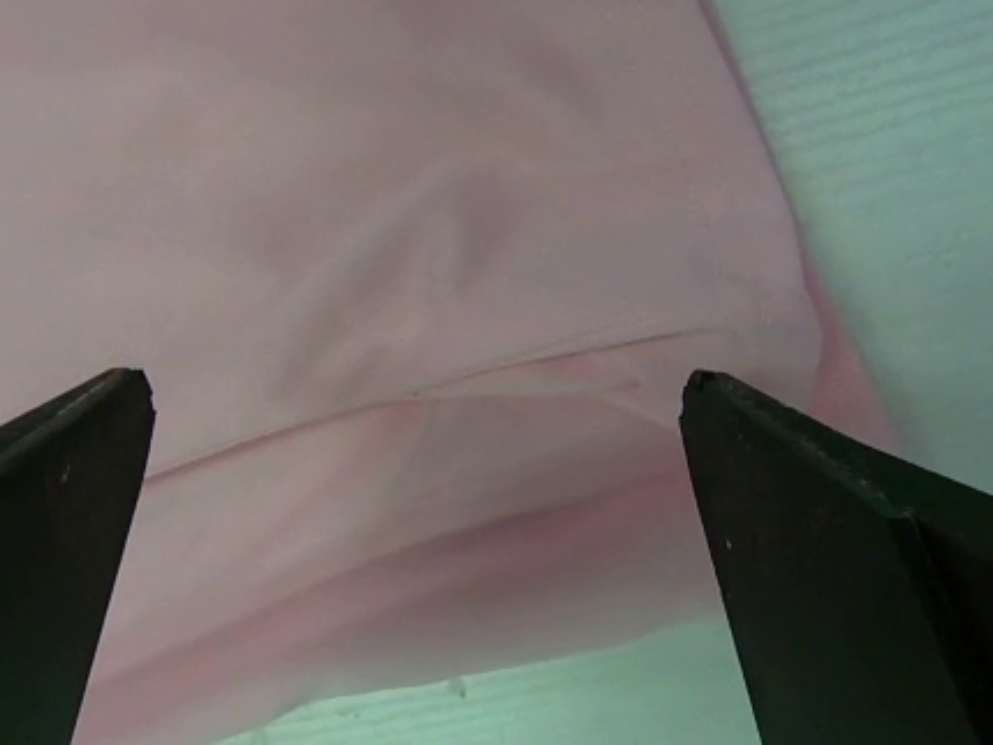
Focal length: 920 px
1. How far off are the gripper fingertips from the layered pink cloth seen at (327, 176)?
about 68 millimeters
